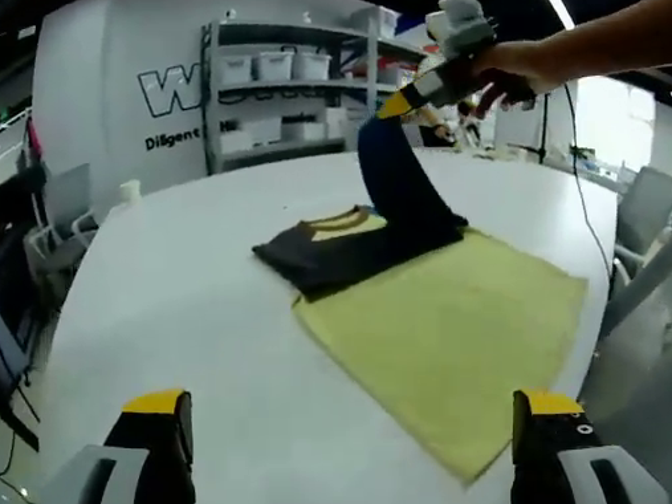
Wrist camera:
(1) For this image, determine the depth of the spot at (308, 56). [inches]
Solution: The camera is 77.2 in from the spot at (308, 56).
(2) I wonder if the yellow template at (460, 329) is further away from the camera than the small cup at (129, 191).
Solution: no
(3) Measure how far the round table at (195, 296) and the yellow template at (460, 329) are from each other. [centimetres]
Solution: roughly 31.1 cm
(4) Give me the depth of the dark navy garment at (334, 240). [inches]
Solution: I'd say 17.1 in.
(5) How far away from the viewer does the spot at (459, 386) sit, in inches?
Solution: It's about 7.8 in away.
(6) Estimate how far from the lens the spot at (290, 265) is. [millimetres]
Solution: Somewhere near 358 mm.
